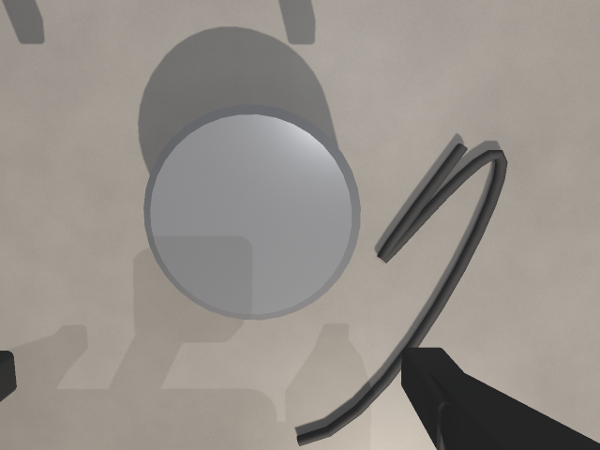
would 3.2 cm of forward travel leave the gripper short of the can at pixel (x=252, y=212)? yes
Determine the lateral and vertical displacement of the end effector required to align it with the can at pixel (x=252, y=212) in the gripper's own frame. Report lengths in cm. For a straight-on approach to the can at pixel (x=252, y=212), shift the end effector 0.8 cm right and 3.5 cm up.
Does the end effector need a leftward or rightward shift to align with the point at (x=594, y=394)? Measured against the claw, the point at (x=594, y=394) lies right.
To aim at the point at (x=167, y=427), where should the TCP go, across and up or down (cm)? The alignment correction needed for the point at (x=167, y=427) in the tool frame is 4.0 cm left and 8.0 cm down.
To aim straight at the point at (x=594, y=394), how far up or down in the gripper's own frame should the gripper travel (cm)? In the gripper frame, the vertical correction needed to align with the point at (x=594, y=394) is 5.7 cm down.
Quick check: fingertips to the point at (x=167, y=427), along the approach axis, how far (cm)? In the gripper's forward direction, the gap from the tips to the point at (x=167, y=427) measures 9.7 cm.
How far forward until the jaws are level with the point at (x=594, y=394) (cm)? Counting only the direction the gripper points, the point at (x=594, y=394) is ahead of the jaw tips by 9.2 cm.
